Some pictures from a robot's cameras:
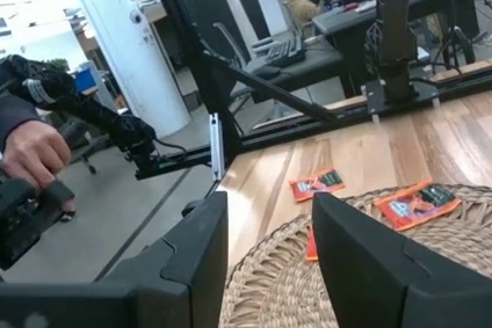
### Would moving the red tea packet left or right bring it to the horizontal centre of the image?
Left

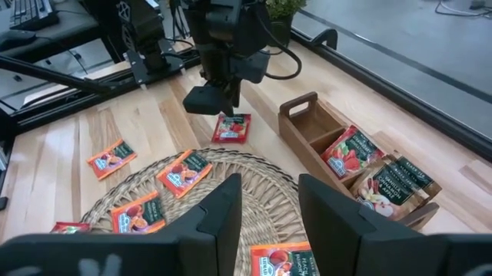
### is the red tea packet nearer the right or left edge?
Left

